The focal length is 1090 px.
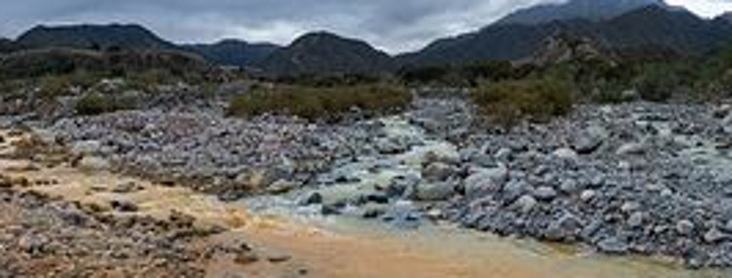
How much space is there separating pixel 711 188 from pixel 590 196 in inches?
71.7

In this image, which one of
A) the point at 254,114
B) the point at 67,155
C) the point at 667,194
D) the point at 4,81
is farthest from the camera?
the point at 4,81

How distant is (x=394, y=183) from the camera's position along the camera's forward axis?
15140mm

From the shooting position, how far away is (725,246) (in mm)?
10223

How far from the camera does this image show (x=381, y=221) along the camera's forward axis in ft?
42.4

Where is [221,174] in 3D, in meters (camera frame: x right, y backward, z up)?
(-2.16, -16.64, -0.55)

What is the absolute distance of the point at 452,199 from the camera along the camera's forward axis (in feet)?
45.0

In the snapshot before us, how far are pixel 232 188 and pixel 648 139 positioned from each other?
773 centimetres

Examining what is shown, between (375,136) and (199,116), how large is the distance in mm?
5350

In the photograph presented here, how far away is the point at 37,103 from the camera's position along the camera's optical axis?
3698 centimetres

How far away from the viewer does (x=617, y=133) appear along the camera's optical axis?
19932 mm

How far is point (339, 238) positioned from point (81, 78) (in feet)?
120

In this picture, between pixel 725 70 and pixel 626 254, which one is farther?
pixel 725 70

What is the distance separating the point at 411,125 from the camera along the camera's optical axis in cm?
2574

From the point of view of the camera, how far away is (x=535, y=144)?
18748 millimetres

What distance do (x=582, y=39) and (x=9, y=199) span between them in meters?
67.1

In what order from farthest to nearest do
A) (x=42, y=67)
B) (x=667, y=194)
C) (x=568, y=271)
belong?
(x=42, y=67), (x=667, y=194), (x=568, y=271)

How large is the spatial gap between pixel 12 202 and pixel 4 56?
72247 millimetres

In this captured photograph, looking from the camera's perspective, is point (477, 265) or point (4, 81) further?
point (4, 81)

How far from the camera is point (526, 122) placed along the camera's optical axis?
22986 millimetres

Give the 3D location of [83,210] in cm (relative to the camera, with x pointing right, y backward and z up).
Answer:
(-334, -1327, -86)

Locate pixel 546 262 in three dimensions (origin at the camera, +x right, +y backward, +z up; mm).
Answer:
(1761, -10504, -1208)
